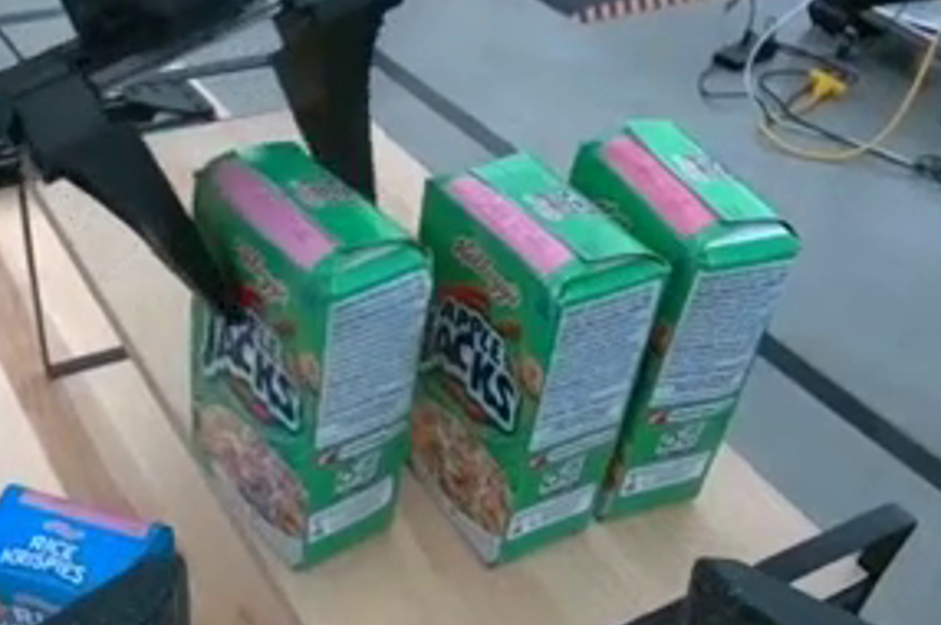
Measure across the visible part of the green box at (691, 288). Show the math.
Actual size ~ 12.6 cm
Edges: (679, 129), (706, 476)
Apparent size = sqrt((706 - 679)**2 + (476 - 129)**2) = 348 px
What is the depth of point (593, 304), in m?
0.31
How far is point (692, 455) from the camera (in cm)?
38.8
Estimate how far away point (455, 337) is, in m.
0.36
